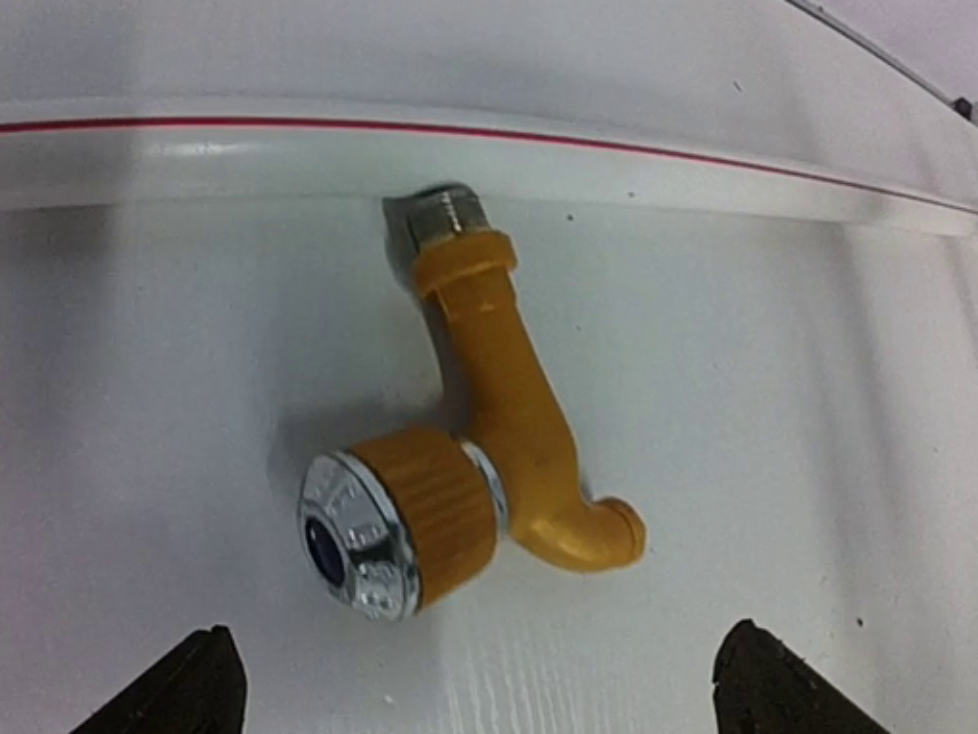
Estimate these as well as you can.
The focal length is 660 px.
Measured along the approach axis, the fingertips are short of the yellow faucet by 46mm.
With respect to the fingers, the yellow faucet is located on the left.
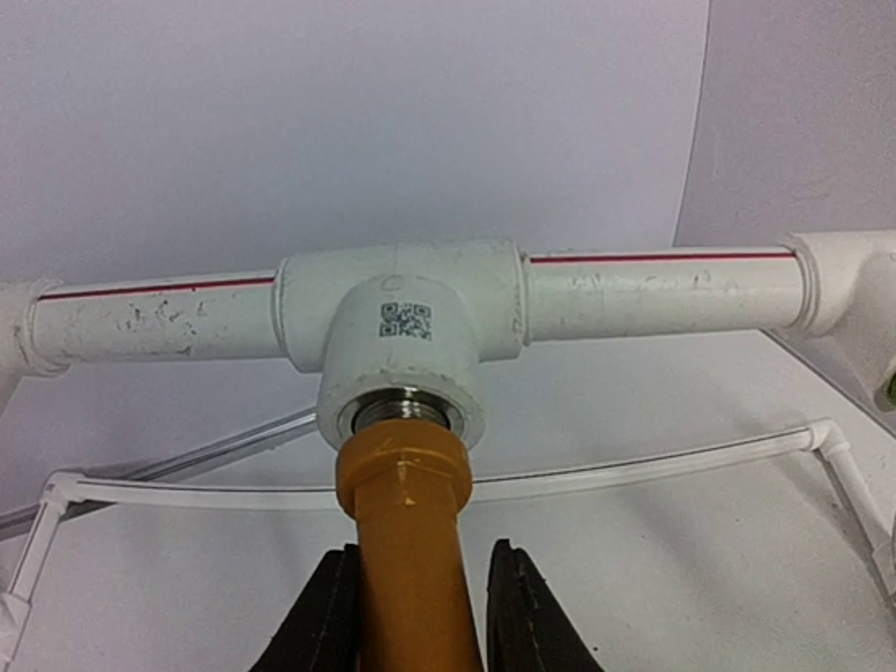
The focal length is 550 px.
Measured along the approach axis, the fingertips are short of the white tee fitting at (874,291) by 52mm.
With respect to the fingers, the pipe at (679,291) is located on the right.
